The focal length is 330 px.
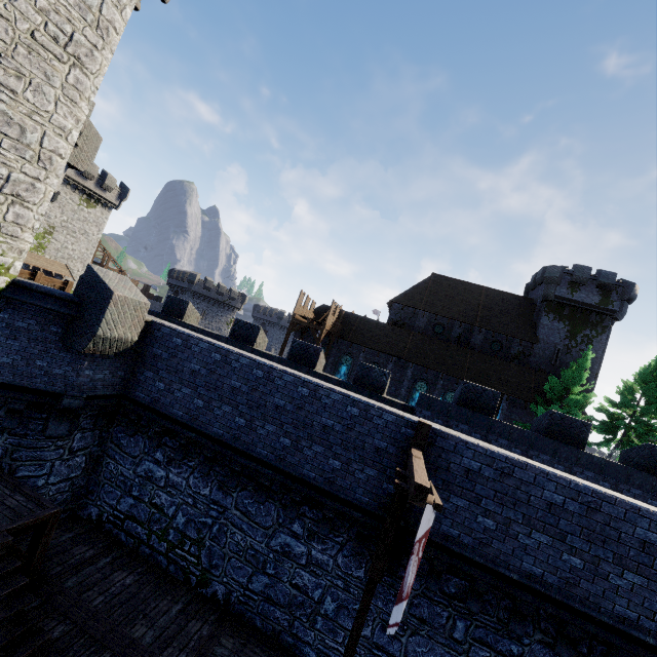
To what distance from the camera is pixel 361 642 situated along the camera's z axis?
856 centimetres

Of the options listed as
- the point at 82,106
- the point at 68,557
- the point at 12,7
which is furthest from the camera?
the point at 68,557

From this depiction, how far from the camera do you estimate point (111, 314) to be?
8844 millimetres

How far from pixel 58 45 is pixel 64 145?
2.05 m

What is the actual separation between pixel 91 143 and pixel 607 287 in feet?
138

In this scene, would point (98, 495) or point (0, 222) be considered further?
point (98, 495)

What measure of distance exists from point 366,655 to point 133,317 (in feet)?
36.3

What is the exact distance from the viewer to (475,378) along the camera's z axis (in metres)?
31.5

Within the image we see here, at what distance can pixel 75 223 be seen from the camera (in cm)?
3934

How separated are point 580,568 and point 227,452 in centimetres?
913

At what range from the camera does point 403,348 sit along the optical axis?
3384cm

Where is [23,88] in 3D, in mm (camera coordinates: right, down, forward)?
(-6675, -5239, 7180)

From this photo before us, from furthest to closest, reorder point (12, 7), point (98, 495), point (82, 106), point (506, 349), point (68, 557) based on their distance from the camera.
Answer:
point (506, 349) → point (98, 495) → point (68, 557) → point (82, 106) → point (12, 7)

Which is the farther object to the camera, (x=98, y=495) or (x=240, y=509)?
(x=98, y=495)

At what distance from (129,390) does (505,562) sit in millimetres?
11560

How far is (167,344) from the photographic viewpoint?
1062cm

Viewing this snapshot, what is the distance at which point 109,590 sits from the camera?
28.7ft

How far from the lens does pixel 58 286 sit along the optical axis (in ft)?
39.8

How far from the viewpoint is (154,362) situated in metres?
10.6

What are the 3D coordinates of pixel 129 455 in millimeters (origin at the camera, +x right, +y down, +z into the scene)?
(-6581, 4200, 10883)

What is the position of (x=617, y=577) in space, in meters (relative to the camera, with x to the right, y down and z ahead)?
(6.36, 5.48, 7.23)

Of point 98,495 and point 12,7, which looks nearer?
point 12,7

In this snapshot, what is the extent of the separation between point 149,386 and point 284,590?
7218 mm
